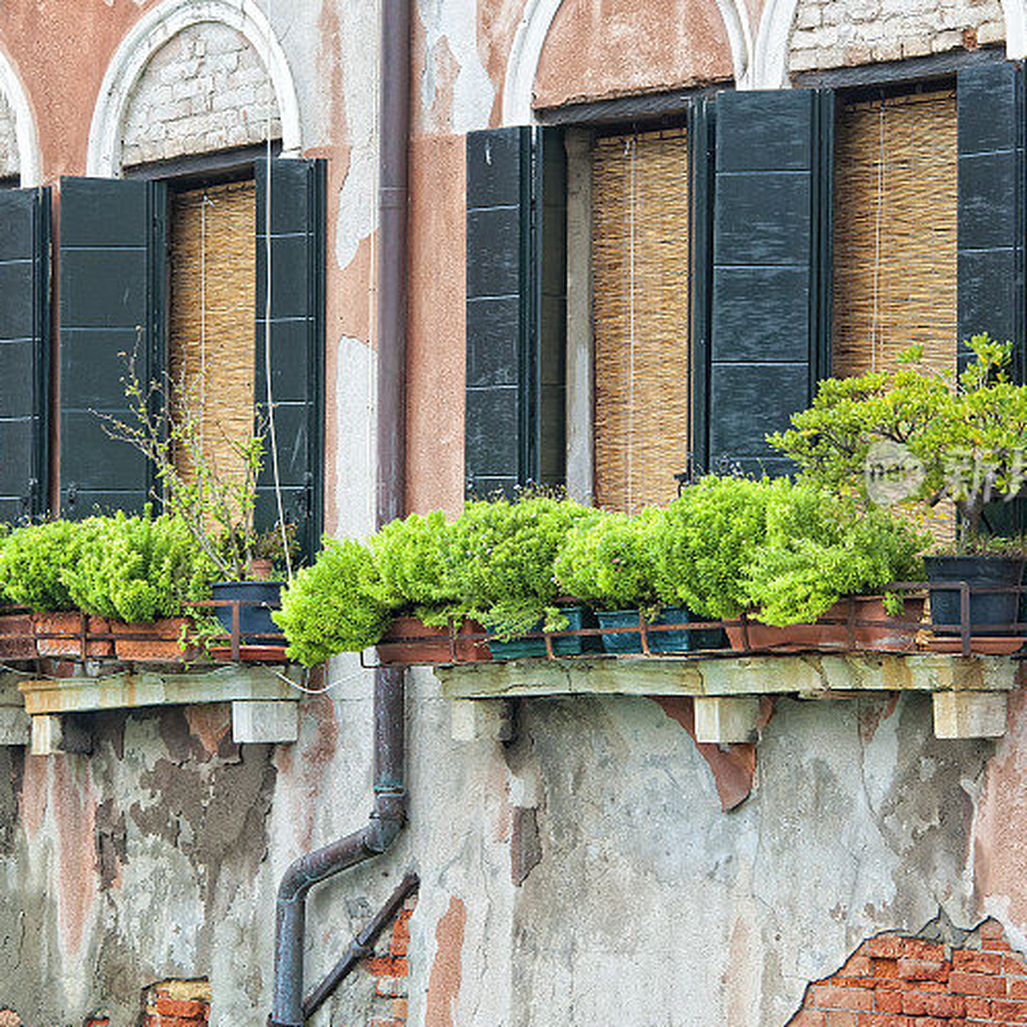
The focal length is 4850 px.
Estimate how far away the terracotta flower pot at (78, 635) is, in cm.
1792.6
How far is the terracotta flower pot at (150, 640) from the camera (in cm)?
1760.4
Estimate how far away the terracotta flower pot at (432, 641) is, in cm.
1642.5
